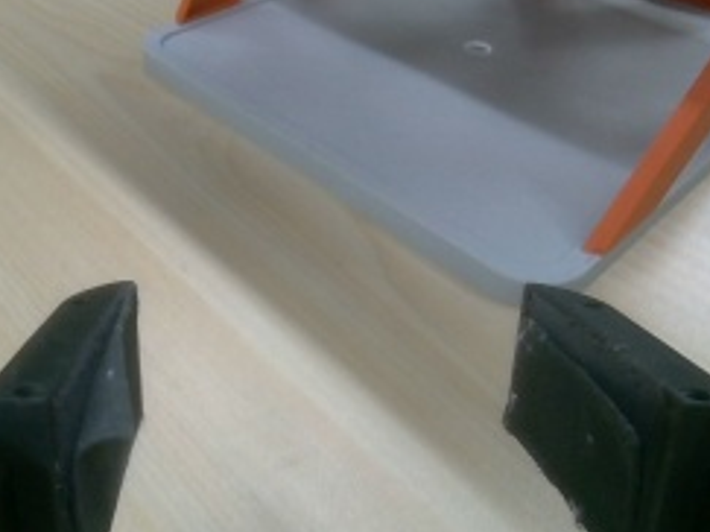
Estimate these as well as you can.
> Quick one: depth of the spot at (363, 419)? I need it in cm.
17.9 centimeters or so.
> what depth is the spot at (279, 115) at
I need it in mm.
I'd estimate 269 millimeters.
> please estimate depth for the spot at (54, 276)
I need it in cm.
The camera is 20.3 centimeters from the spot at (54, 276).
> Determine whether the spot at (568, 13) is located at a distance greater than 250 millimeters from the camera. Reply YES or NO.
YES
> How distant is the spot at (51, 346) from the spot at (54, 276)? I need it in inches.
Estimated: 5.7 inches.
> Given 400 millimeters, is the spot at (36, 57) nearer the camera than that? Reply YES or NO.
YES
